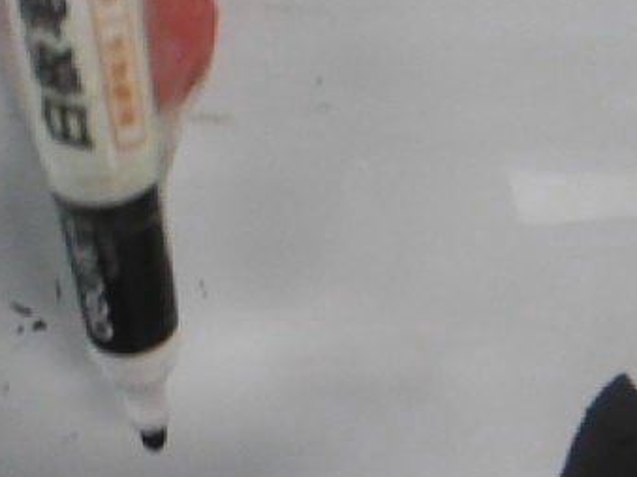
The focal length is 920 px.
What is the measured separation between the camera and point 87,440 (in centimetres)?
19.4

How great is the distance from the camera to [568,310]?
0.18m

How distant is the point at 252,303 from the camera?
173mm

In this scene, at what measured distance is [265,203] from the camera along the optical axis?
0.524 feet

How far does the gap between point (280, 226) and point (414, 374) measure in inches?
1.82

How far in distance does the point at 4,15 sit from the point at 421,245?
83mm

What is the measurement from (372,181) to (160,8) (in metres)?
0.05

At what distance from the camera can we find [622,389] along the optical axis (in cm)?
9.9

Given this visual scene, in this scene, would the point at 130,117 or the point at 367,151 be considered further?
the point at 367,151

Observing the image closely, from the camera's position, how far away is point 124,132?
11.9cm

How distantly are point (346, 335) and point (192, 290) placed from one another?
0.104ft

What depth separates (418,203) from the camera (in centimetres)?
16.2

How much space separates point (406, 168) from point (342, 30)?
2.7cm

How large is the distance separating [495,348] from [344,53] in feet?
0.23

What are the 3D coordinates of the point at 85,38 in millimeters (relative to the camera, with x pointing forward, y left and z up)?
(110, 28, 24)

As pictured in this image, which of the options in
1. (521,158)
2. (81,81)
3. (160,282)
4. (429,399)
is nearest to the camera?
(81,81)

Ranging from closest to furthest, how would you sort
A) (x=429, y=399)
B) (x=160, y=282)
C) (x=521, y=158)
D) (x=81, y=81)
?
(x=81, y=81), (x=160, y=282), (x=521, y=158), (x=429, y=399)

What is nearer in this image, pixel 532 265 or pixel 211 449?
pixel 532 265

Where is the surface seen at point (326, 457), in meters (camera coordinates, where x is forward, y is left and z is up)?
(0.201, -0.002, -0.048)

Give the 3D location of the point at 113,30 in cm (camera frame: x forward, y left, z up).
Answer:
(11.1, 2.5, 2.5)

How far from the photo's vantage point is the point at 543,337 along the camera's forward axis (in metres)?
0.18

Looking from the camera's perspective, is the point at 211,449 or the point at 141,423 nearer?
the point at 141,423

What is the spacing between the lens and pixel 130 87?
0.12 meters
